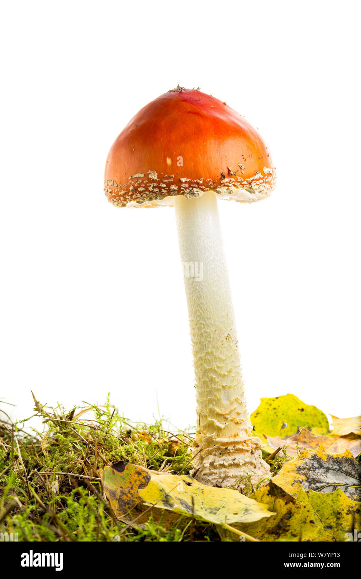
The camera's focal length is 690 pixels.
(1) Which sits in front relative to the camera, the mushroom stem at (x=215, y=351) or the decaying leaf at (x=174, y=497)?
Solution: the decaying leaf
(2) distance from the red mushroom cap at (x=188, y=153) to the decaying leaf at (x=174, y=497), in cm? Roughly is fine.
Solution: 12 cm
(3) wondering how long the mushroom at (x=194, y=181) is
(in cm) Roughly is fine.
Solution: 16 cm
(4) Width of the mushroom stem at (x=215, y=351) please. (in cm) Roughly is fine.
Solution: 2 cm
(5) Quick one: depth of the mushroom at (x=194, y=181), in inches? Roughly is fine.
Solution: 10 in
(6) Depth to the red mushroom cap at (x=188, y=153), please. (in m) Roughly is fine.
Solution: 0.26 m
